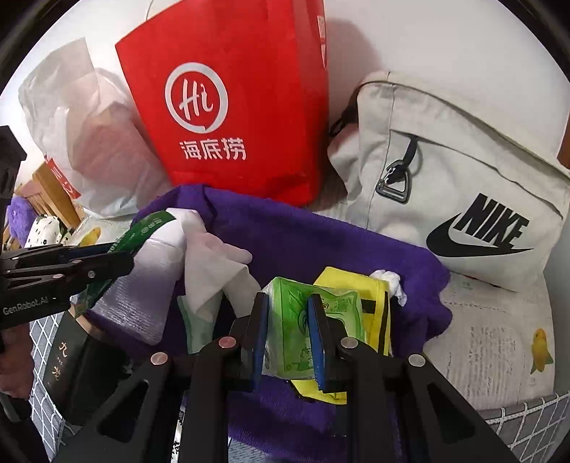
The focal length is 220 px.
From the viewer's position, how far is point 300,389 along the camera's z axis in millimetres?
124

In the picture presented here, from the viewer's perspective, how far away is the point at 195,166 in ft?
0.878

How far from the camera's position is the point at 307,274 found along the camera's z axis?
21.8 cm

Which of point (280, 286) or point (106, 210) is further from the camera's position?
point (106, 210)

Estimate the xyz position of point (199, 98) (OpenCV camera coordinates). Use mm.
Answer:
(-87, -138, 187)

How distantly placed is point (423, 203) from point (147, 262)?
277 millimetres

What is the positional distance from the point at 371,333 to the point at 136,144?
1.273 ft

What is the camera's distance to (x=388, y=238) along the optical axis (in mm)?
200

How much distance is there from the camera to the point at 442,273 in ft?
0.586

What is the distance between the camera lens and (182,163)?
0.895 ft

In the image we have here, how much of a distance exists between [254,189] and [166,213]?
122 millimetres

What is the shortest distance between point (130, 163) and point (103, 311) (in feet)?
0.733

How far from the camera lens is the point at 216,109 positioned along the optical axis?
195 mm

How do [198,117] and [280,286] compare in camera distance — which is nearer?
[280,286]

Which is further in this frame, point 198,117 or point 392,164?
point 198,117

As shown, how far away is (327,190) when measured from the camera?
30.2 cm

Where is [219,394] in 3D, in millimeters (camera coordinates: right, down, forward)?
(-18, 45, 48)

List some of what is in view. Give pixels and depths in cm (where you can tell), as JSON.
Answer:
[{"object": "white wipe", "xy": [214, 264], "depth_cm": 15.5}, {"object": "yellow pouch", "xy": [360, 290]}, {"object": "beige Nike bag", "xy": [465, 184], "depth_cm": 14.7}, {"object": "light green tissue pack", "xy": [294, 322], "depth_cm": 10.5}, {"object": "dark box", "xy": [66, 355]}]
